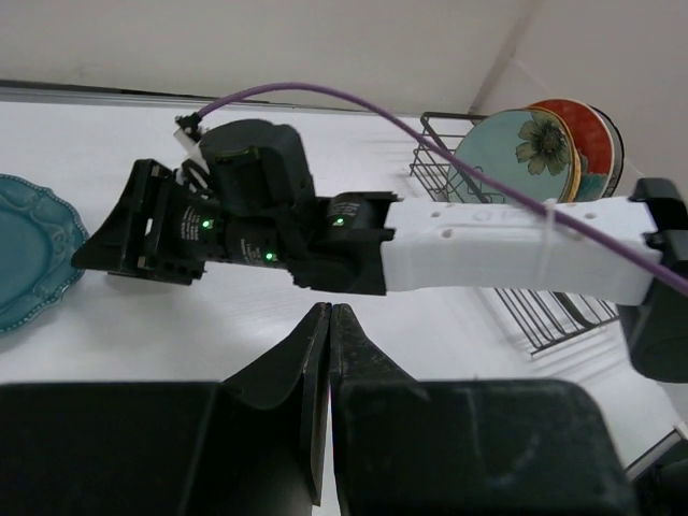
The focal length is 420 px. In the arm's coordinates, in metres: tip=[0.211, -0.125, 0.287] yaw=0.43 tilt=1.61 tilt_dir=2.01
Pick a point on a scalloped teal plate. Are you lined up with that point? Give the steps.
Scalloped teal plate: pixel (41, 228)
Spot straight below the gripper: (230, 493)
Offset right in the picture ≈ -0.233 m
Offset up in the picture ≈ 0.222 m
Picture right, in the arm's axes = (cos(yaw), sin(yaw)) = (cos(0.43), sin(0.43)) = (0.909, 0.417)
Picture up, in the arm's axes = (-sin(yaw), cos(yaw)) = (-0.417, 0.909)
Move = offset right × picture right + offset up × picture up = -0.233 × (0.909, 0.417) + 0.222 × (-0.417, 0.909) = (-0.304, 0.105) m
New position = tip + move = (0.211, -0.125) + (-0.304, 0.105) = (-0.093, -0.020) m
Distance to move = √((-0.304)² + 0.105²) = 0.322 m
Lined up (within 0.02 m)? 0.322 ≥ 0.02, so no
